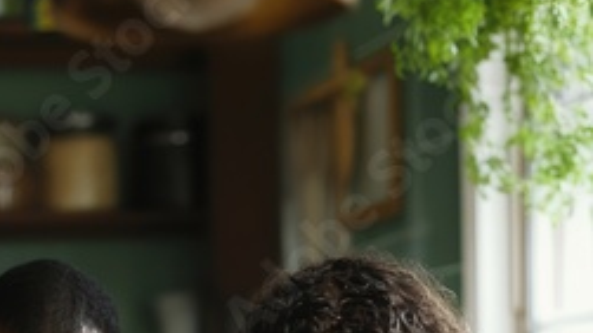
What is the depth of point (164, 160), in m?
4.883
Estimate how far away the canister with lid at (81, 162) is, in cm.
482.0
